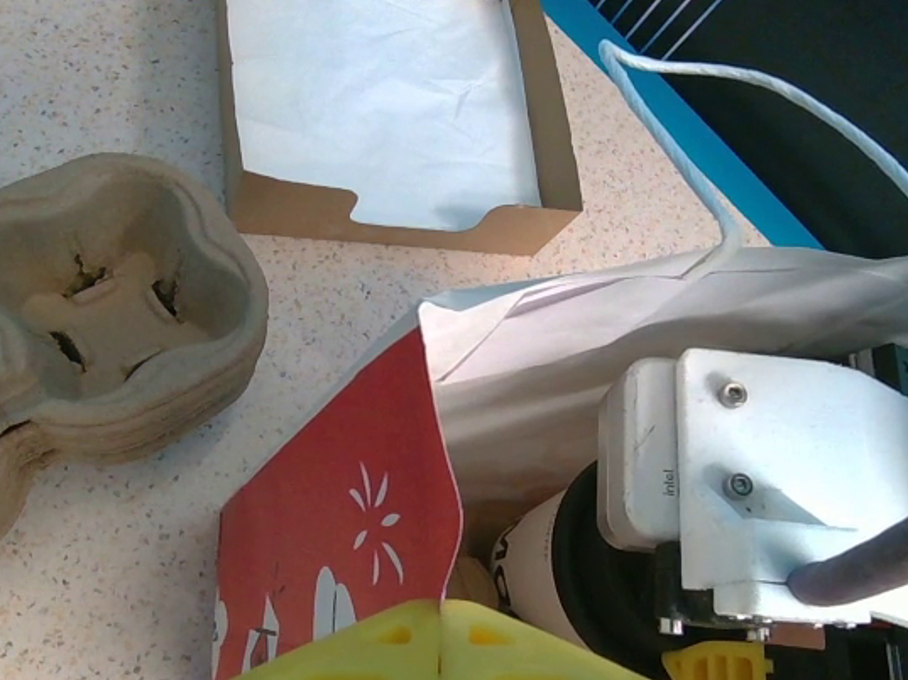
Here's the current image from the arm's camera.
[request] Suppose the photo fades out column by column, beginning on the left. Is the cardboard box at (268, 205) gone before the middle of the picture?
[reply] yes
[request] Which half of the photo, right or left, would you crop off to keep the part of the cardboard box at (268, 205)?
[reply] right
